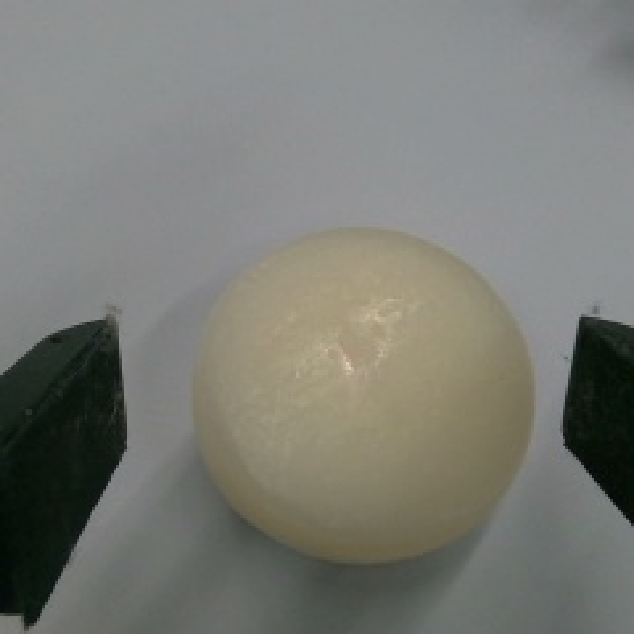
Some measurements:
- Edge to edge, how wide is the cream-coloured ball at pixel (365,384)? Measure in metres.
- 0.062 m
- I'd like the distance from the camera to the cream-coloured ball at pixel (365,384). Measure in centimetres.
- 10.3 cm
